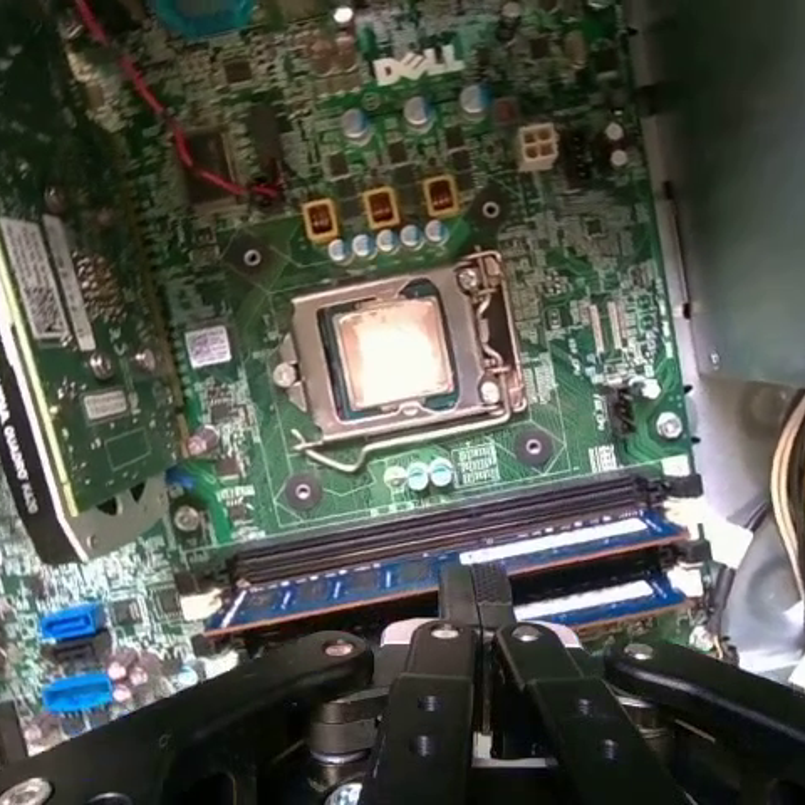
### Need the CPU socket located at (x=408, y=353)'s length. Report lengths in mm. Number only.
73

### Hey, how wide's the CPU socket located at (x=408, y=353) (mm)? Number only.
51

### Guess how far the CPU socket located at (x=408, y=353) is from the lens. Report lengths in mm. Number only.
204

